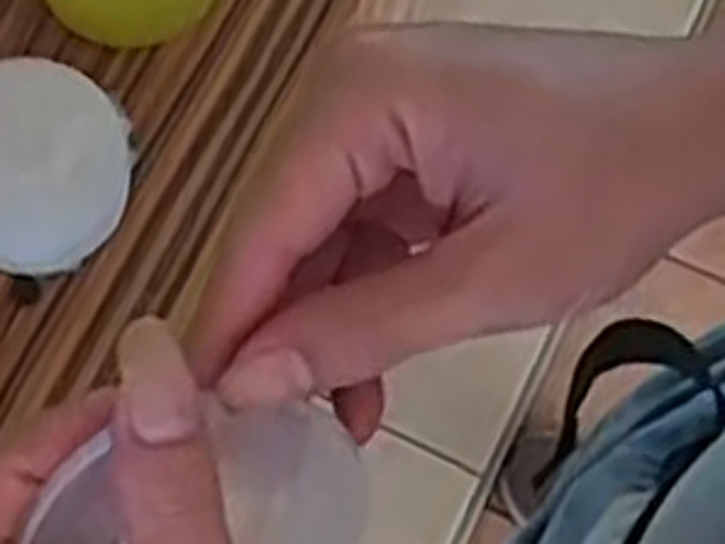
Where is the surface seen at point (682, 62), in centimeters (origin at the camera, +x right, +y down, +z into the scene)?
(7.4, -4.8, 35.5)

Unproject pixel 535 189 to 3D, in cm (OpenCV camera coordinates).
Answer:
(3.7, -1.8, 33.3)

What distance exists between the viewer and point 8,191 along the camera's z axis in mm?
726

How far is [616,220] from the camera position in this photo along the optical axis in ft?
1.13

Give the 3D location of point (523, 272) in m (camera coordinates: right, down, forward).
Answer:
(0.034, 0.000, 0.332)

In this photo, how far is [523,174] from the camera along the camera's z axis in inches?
13.11

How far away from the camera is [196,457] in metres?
0.32

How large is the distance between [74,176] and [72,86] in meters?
0.04

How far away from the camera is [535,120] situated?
334mm

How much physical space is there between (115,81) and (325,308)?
1.582 feet

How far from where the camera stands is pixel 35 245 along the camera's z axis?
749mm

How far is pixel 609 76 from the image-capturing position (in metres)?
0.34

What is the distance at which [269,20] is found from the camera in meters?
0.81

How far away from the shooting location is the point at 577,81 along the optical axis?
339mm

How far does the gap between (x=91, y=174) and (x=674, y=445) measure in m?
0.35
